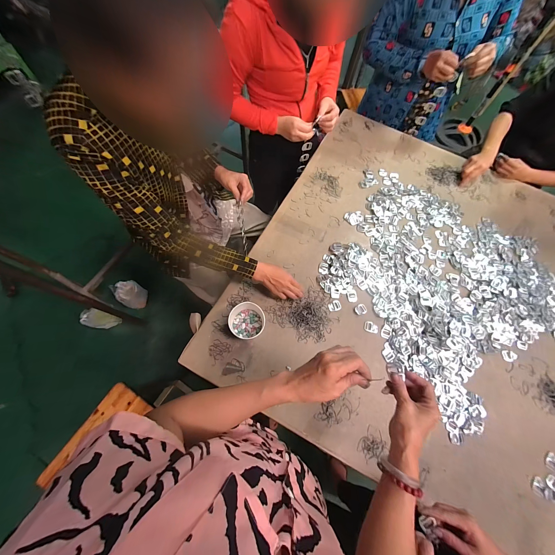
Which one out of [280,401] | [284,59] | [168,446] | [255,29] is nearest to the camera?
[168,446]

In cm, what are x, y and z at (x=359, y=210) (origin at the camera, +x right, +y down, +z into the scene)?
(29.7, -24.3, 84.3)

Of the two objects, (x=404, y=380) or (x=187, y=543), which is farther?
(x=404, y=380)

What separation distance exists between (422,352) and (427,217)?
49.5 centimetres

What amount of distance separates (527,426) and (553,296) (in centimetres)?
41.9

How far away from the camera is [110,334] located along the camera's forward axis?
1.360 metres

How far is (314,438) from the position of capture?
0.579 m

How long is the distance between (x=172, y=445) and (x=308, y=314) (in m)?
0.474

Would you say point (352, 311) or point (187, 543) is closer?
point (187, 543)

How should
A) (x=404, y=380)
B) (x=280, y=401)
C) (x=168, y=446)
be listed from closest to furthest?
(x=168, y=446) → (x=280, y=401) → (x=404, y=380)

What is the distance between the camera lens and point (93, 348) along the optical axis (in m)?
1.350

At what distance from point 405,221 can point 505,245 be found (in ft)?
1.192

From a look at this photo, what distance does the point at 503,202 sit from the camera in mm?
902

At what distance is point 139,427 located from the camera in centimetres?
24.2

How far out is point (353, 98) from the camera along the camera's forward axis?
4.377 feet

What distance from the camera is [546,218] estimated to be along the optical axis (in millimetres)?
890

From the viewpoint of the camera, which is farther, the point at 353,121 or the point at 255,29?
the point at 353,121

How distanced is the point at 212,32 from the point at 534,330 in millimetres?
1122

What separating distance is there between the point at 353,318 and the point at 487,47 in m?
0.941

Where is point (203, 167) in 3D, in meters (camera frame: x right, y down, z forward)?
(-0.231, -0.342, 0.728)

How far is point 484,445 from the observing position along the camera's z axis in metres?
0.597

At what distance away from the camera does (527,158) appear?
36.41 inches

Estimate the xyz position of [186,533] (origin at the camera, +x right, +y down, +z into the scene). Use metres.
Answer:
(-0.062, 0.176, 0.161)
